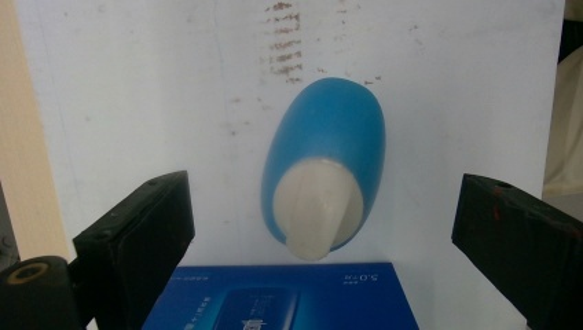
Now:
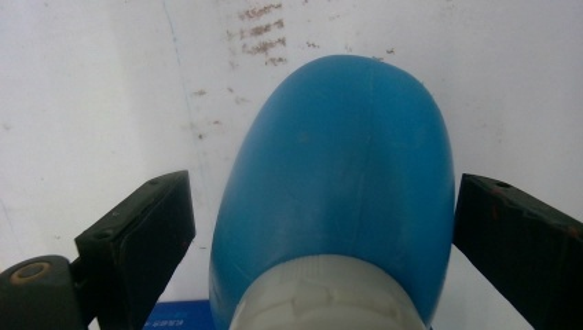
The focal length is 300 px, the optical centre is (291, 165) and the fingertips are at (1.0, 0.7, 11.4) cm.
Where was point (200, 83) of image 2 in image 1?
[236, 93]
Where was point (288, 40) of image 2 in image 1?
[304, 66]
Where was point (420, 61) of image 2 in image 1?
[399, 86]
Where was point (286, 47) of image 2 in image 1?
[302, 71]
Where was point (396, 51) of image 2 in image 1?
[382, 78]
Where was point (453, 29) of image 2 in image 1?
[423, 64]
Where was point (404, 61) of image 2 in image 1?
[388, 85]
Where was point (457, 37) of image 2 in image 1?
[426, 70]
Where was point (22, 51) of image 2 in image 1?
[109, 64]
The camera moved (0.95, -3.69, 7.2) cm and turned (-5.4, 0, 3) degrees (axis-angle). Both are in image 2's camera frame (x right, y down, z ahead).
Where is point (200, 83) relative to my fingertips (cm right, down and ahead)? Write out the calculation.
Same point in image 1: (236, 93)
Lens distortion: small
Corrected for the turn = (236, 93) rotated by (5.4, 0, -3) degrees = (230, 65)
Parallax in x = 230 - 200 = 30 px
Pixels from centre = 230 - 291 = -61 px
Depth = (focal length · move right - pixels from centre · move ahead) / parallax = (300 · 0.95 - (-61) · 7.2) / 30 = (285 - (-439.2)) / 30 = 724.2 / 30 = 24.1 cm
Right of the camera = (x - centre x) · depth / focal length = (200 - 291) · 24.1 / 300 = -7.3 cm
Down from the camera = (y - centre y) · depth / focal length = (83 - 165) · 24.1 / 300 = -6.6 cm
Offset = (right, down, depth) - fingertips = (-7.3, -6.6, 24.1) - (1.0, 0.7, 11.4) = (-8.3, -7.3, 12.7) cm
If I closed now, would that point be between the fingertips? no
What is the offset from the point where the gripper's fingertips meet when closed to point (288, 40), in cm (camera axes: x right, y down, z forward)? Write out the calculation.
Same point in image 1: (304, 66)
Lens distortion: small
Corrected for the turn = (304, 66) rotated by (5.4, 0, -3) degrees = (298, 33)
Parallax in x = 298 - 288 = 10 px
Pixels from centre = 298 - 291 = 7 px
Depth = (focal length · move right - pixels from centre · move ahead) / parallax = (300 · 0.95 - 7 · 7.2) / 10 = (285 - 50.4) / 10 = 234.6 / 10 = 23.5 cm
Right of the camera = (x - centre x) · depth / focal length = (288 - 291) · 23.5 / 300 = -0.2 cm
Down from the camera = (y - centre y) · depth / focal length = (40 - 165) · 23.5 / 300 = -9.8 cm
Offset = (right, down, depth) - fingertips = (-0.2, -9.8, 23.5) - (1.0, 0.7, 11.4) = (-1.2, -10.5, 12.1) cm
If I closed now, would that point be between the fingertips? no
